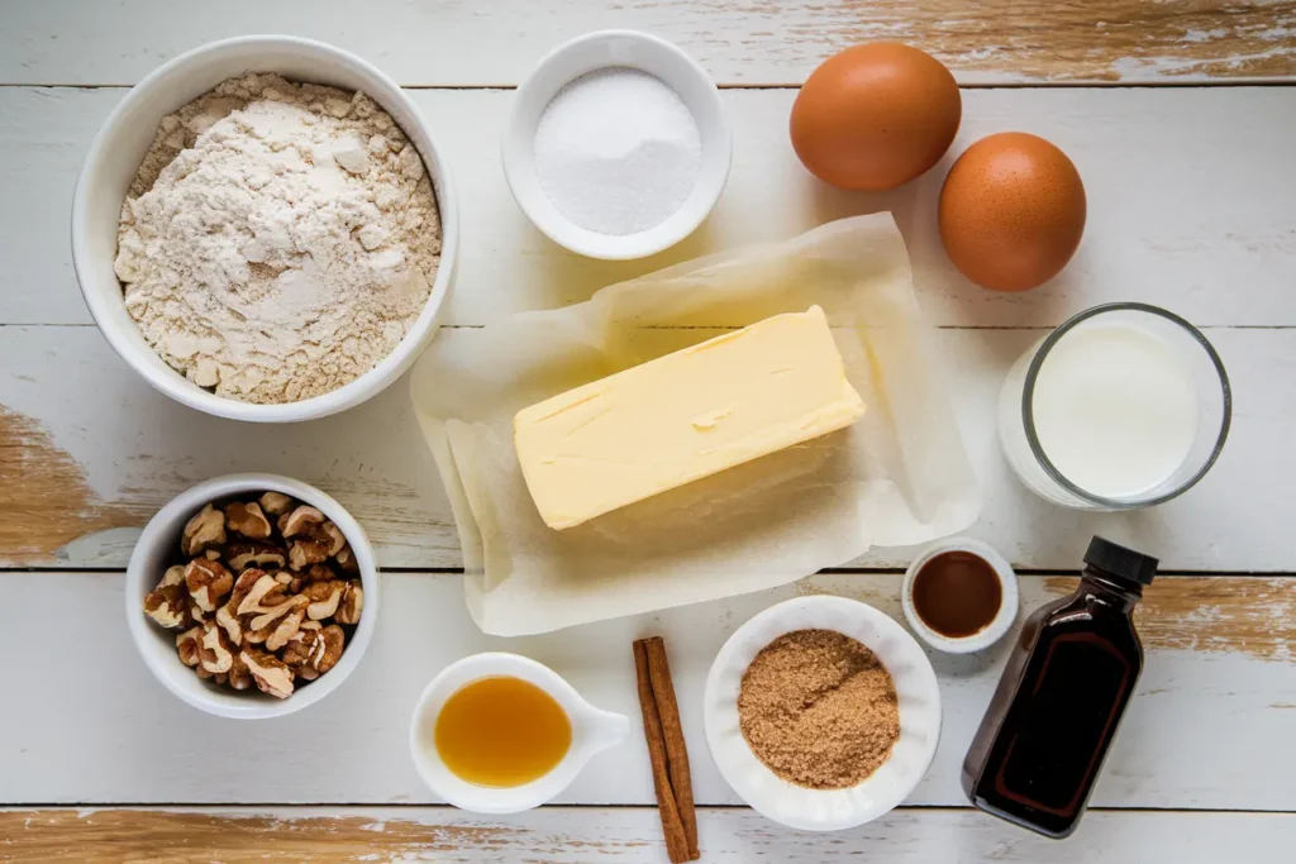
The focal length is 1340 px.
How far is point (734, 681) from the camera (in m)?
0.452
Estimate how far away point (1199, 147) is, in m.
0.468
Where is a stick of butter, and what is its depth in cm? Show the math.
Location: (685, 418)
Endpoints: (524, 475), (841, 361)
Span in the image = √((841 − 524)² + (475 − 361)²) = 337 px
Physical span ≈ 10.8 cm
Distance from the camera = focal length × physical span ÷ span in the image = 1340 × 10.8 ÷ 337 = 42.9 cm
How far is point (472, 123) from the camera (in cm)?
46.5
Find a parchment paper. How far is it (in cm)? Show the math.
Location: (718, 509)
Endpoints: (449, 497), (939, 381)
Span in the image = √((939 − 449)² + (497 − 381)²) = 504 px
Physical span ≈ 17.2 cm
Distance from the camera = focal length × physical span ÷ span in the image = 1340 × 17.2 ÷ 504 = 45.7 cm
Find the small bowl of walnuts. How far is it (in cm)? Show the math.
Location: (251, 596)
Endpoints: (125, 611), (377, 578)
Span in the image = √((377 − 125)² + (611 − 578)²) = 254 px
Physical span ≈ 8.3 cm
Distance from the camera = focal length × physical span ÷ span in the image = 1340 × 8.3 ÷ 254 = 43.8 cm
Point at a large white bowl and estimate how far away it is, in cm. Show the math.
Location: (123, 168)
Endpoints: (167, 65), (338, 410)
Span in the image = √((338 − 167)² + (410 − 65)²) = 385 px
Physical span ≈ 11.9 cm
Distance from the camera = focal length × physical span ÷ span in the image = 1340 × 11.9 ÷ 385 = 41.4 cm
